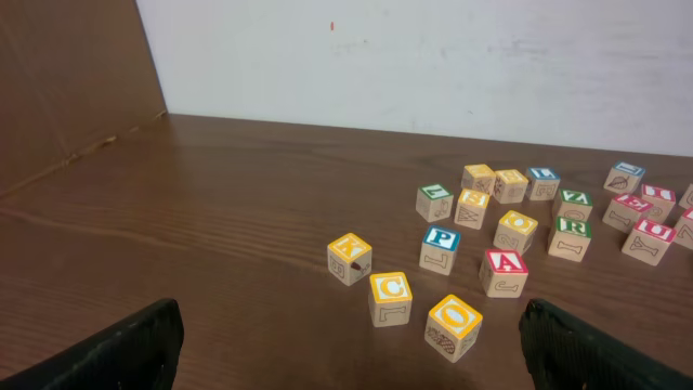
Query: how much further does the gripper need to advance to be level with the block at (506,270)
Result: 16.5 cm
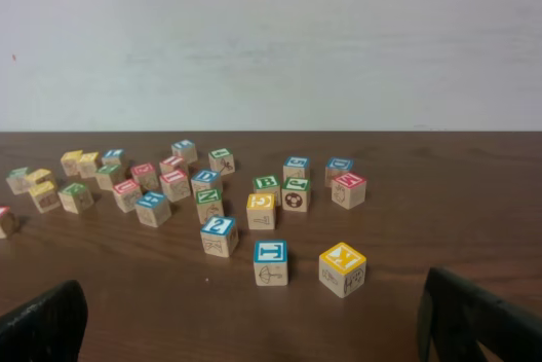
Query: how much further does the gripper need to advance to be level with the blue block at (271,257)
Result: 17.6 cm
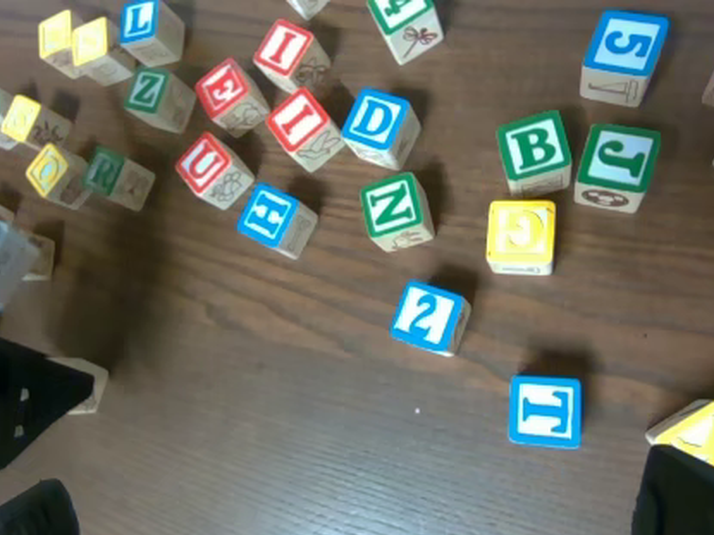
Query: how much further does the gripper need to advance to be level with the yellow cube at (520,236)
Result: 18.2 cm
